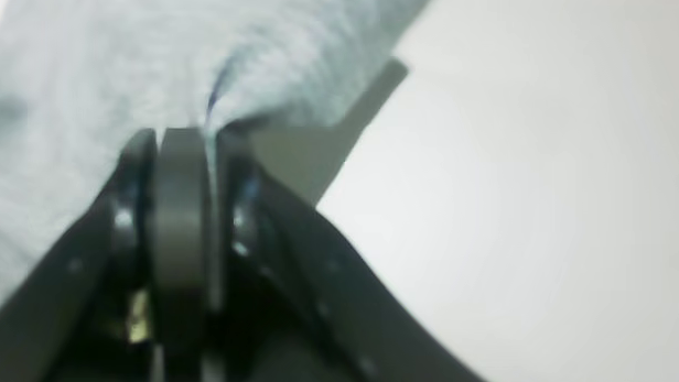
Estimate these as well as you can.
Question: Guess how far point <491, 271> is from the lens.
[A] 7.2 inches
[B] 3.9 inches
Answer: A

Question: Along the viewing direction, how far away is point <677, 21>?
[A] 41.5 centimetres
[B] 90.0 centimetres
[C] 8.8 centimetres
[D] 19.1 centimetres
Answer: D

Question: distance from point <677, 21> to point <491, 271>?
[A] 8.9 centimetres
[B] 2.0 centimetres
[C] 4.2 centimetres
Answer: A

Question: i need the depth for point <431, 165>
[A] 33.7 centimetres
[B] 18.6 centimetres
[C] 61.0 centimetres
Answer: B

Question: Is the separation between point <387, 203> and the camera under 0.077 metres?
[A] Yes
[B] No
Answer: B

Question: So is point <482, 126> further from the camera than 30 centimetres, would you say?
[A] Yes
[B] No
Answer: B

